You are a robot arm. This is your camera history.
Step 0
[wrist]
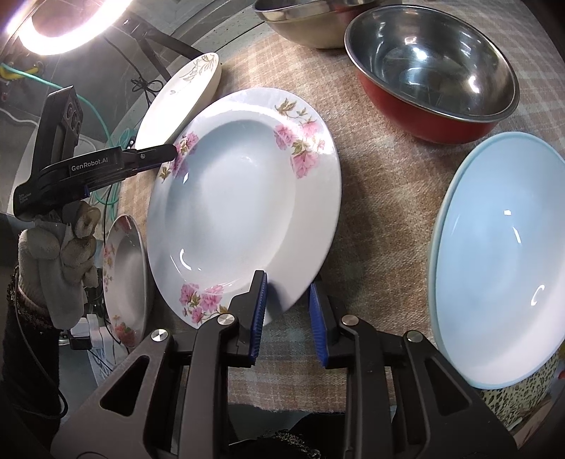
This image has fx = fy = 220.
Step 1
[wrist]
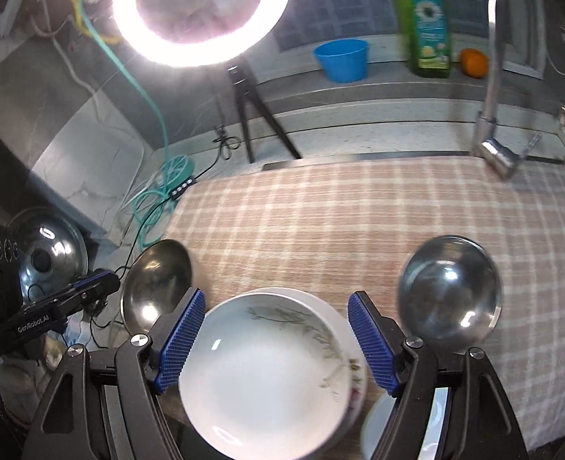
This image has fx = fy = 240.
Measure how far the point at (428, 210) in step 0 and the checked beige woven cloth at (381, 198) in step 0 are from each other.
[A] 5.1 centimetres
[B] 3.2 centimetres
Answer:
B
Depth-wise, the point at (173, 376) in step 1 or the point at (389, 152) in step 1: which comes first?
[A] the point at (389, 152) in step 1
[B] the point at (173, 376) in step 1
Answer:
B
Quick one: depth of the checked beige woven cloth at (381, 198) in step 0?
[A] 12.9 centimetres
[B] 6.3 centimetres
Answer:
A
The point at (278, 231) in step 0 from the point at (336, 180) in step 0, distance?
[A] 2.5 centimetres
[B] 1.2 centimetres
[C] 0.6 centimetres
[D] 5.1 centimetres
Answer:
D
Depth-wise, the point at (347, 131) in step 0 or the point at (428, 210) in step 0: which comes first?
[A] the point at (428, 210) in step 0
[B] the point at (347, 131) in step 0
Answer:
A
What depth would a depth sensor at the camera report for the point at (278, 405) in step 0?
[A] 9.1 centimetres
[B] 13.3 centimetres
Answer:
B
